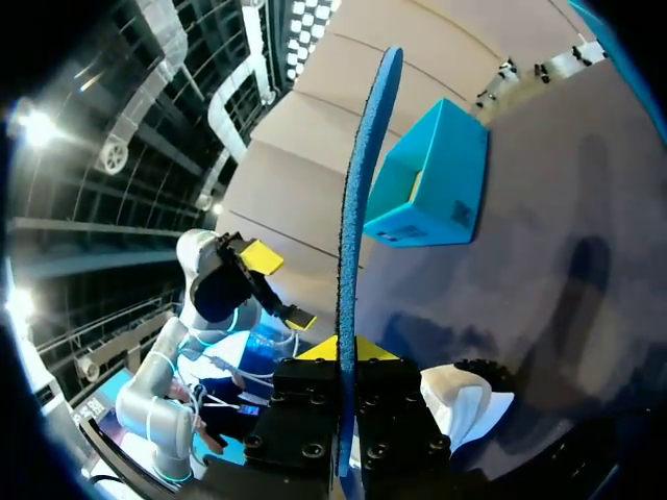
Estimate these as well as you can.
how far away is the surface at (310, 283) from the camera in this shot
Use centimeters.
196.5 cm

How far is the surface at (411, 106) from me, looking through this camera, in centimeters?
178.7 cm

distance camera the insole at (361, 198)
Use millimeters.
76 mm

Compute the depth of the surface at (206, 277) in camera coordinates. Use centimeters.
23.7 cm

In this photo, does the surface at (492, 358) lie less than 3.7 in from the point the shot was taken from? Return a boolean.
False

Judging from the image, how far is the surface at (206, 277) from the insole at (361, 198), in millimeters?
249 mm

